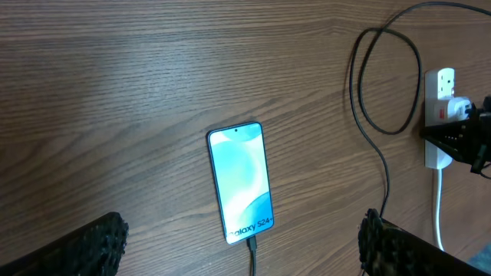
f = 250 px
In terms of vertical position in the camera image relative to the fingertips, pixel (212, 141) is further up.
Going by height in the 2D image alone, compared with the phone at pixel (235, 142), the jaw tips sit lower.
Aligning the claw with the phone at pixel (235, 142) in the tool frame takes 1.3 cm left and 7.2 cm down.
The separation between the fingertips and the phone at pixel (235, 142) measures 22.4 cm.
